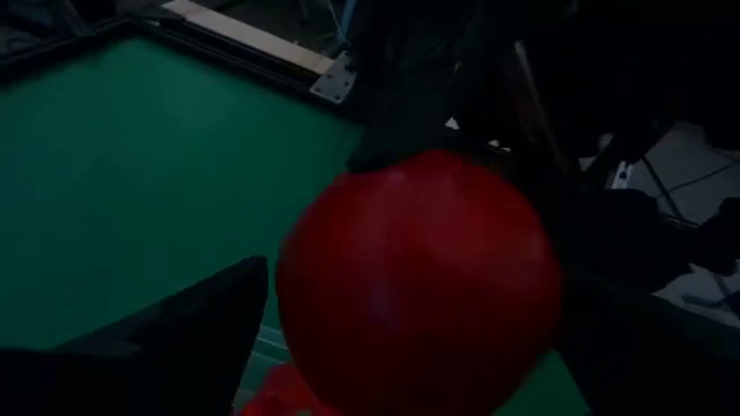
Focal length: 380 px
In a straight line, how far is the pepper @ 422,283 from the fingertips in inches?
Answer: 1.2 in.
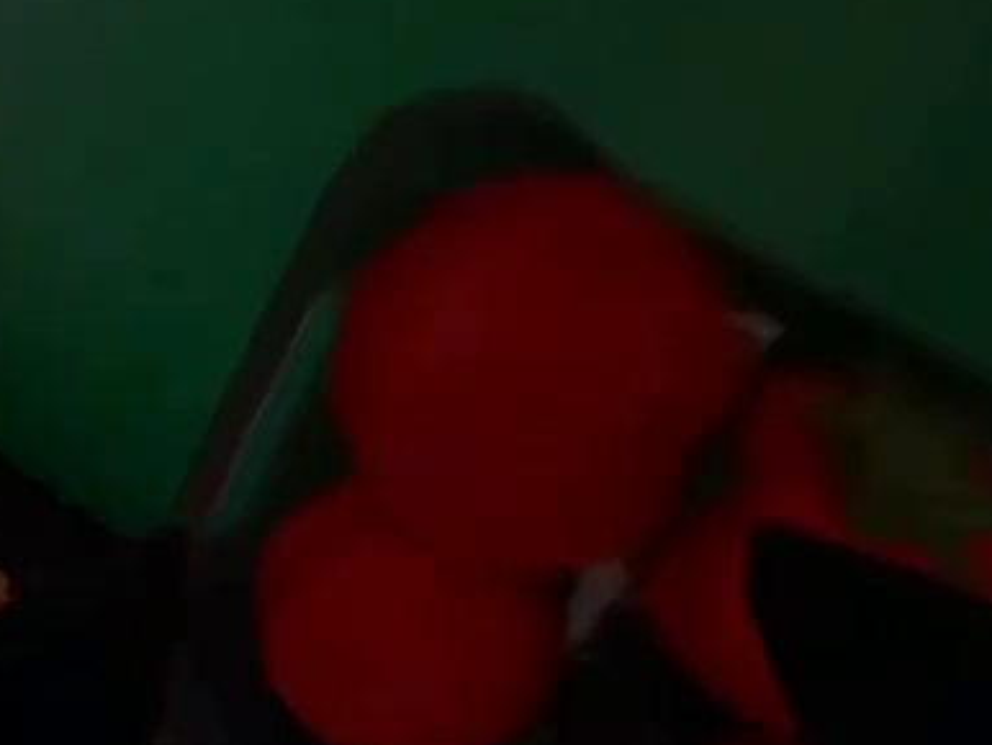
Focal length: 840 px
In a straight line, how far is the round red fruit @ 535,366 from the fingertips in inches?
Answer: 1.7 in.
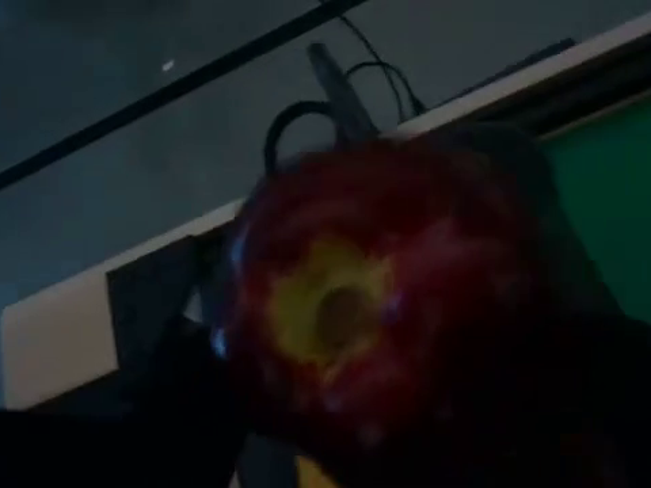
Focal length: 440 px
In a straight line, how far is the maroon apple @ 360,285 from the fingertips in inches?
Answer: 1.4 in.
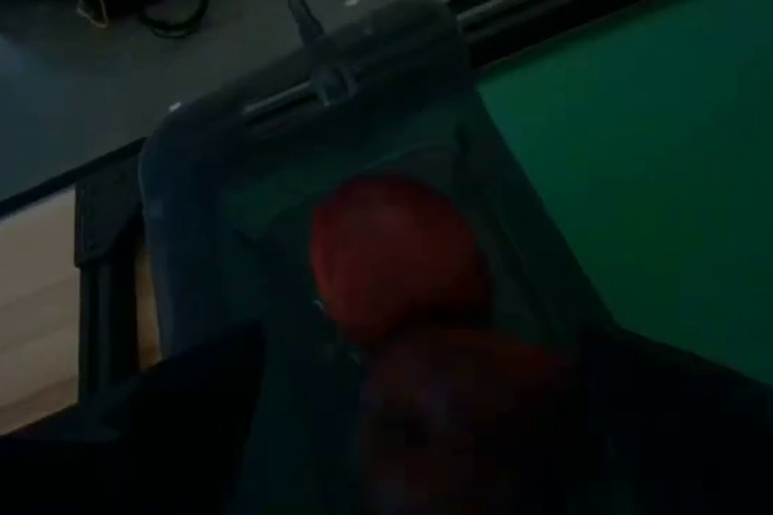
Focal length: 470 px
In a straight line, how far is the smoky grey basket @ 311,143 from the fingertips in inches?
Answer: 6.4 in.
